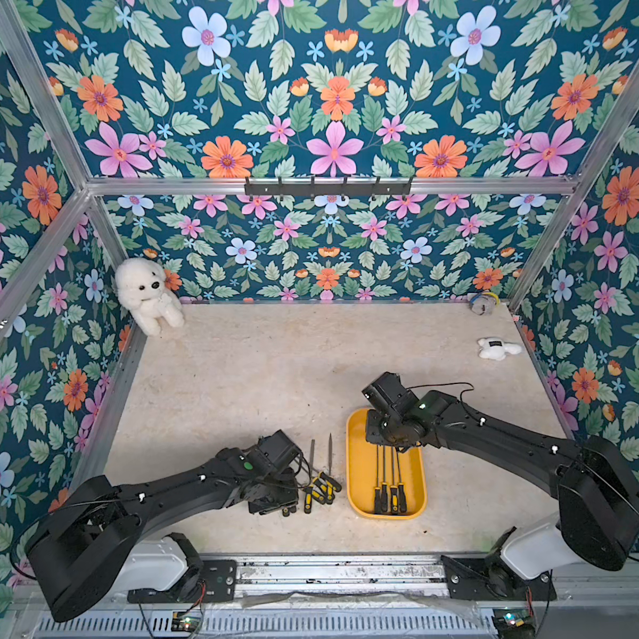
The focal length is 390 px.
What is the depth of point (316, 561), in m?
0.783
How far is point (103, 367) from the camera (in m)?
1.081
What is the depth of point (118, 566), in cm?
44.1
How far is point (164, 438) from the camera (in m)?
0.955
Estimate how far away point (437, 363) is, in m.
1.089
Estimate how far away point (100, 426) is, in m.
1.022
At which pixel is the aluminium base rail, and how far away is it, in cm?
(415, 597), 73.5 cm
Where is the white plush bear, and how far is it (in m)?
(150, 304), 1.088 m
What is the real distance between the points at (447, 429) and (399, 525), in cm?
35.6
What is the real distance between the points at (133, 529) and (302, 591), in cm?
45.1
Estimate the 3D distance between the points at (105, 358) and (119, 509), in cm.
73.2
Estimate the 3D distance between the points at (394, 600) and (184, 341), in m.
0.822
